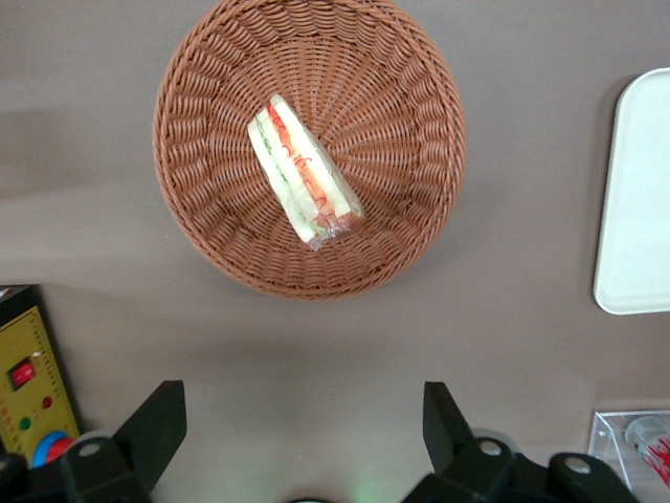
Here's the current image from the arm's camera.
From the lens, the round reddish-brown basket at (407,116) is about 40.7cm away.
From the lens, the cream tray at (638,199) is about 43.9cm away.
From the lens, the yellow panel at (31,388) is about 47.1cm away.
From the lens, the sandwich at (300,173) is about 34.4cm away.
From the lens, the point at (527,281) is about 47.6cm away.
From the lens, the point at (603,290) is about 47.5cm away.
